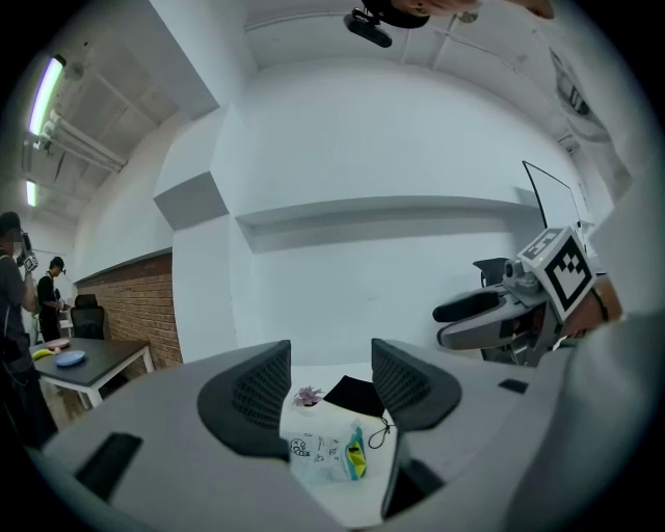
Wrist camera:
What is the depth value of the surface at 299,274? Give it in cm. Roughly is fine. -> About 76 cm.
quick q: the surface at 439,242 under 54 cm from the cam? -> nope
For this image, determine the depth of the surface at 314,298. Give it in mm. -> Depth: 750 mm.
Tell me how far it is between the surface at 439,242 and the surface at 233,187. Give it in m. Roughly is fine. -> Looks like 1.08 m.
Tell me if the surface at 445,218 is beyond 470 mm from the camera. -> yep
